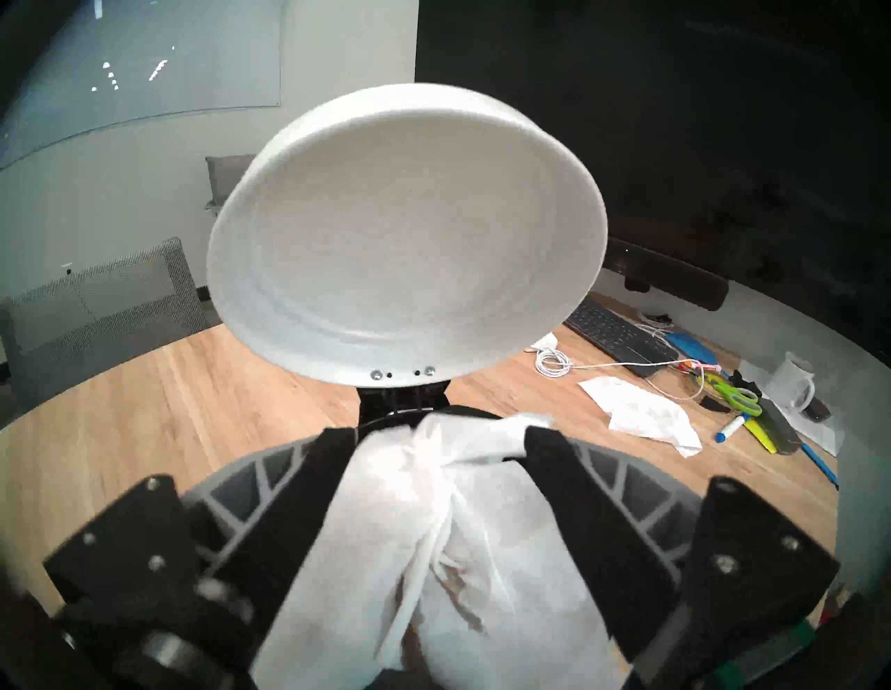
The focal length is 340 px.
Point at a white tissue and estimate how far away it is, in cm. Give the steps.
Pixel: (641, 413)
Edge pixels: (588, 393), (698, 436)
Span in the image = sqrt((698 - 588)^2 + (436 - 393)^2) = 118 px
True span: about 19.1 cm
Depth = focal length * true span / span in the image = 340 * 19.1 / 118 = 55.0 cm
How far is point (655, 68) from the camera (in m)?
0.56
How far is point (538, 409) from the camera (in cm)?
56.5
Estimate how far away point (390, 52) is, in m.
1.21
